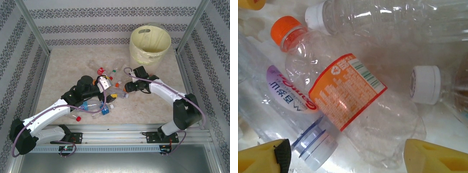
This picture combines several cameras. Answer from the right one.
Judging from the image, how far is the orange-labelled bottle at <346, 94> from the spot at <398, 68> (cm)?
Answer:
7.7 centimeters
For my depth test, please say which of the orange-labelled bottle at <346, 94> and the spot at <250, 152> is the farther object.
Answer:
the orange-labelled bottle at <346, 94>
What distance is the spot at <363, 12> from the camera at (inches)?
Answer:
5.8 inches
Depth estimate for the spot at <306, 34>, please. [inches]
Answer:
5.9 inches
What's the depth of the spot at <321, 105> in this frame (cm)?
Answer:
13.4 centimeters
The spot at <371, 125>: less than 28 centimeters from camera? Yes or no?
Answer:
yes
